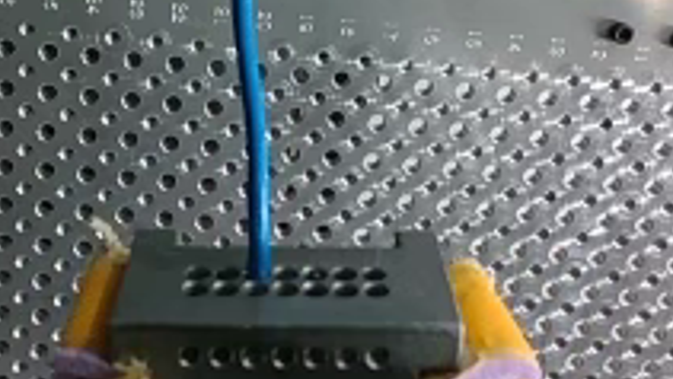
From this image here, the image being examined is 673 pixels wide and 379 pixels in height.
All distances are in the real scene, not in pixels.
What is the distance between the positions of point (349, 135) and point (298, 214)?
0.159 ft

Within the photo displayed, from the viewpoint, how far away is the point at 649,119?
47.6 centimetres

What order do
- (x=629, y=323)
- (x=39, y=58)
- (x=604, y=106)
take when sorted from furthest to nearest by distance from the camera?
(x=629, y=323) → (x=604, y=106) → (x=39, y=58)

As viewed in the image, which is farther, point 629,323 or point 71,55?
point 629,323

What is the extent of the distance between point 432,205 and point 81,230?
176mm

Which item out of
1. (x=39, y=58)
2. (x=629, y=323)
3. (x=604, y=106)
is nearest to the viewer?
(x=39, y=58)

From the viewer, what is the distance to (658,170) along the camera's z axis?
48.6cm

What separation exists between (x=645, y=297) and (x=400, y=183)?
0.144 metres

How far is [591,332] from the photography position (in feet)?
1.692

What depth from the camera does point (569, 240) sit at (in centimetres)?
49.6

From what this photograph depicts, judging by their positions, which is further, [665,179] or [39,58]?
[665,179]

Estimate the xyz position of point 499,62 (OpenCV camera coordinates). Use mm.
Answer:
(77, -61, 460)

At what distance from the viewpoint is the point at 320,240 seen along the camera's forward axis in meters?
0.487

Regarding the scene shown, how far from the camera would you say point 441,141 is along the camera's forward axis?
47.2 centimetres

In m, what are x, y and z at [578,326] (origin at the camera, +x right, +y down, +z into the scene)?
(0.126, 0.071, 0.517)

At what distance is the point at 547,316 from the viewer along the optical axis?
1.677 ft

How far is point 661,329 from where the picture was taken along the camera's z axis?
0.519 meters

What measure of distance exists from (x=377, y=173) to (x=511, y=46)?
88 millimetres

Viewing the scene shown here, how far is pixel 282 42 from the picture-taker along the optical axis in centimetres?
44.9

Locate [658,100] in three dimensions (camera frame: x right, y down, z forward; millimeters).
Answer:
(154, -43, 472)

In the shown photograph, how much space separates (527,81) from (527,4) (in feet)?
0.122

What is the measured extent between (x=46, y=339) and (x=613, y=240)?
0.295 m
